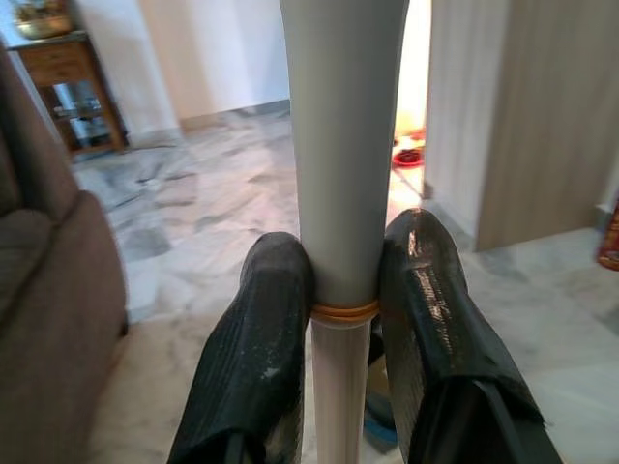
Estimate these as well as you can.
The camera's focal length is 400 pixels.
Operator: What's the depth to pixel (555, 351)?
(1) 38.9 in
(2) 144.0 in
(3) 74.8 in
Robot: 1
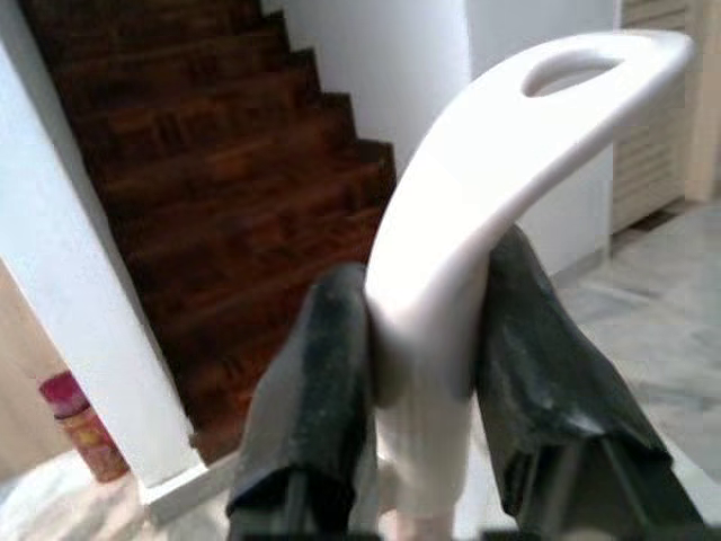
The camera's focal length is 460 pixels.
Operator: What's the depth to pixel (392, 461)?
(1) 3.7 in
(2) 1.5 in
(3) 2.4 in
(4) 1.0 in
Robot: 1
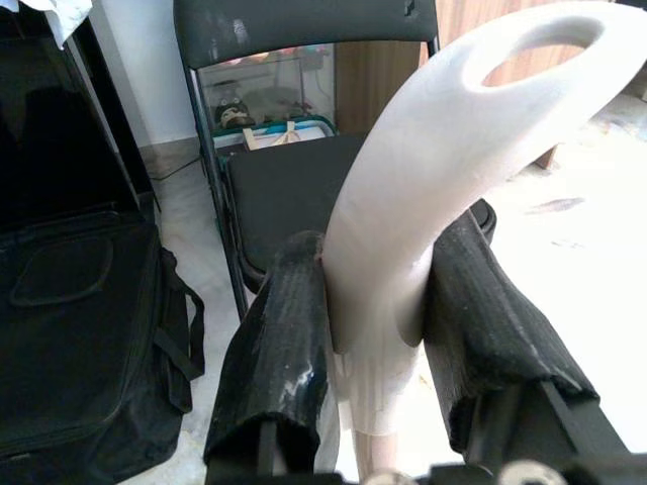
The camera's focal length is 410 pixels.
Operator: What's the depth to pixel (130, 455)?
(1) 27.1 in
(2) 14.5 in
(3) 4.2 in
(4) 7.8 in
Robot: 1
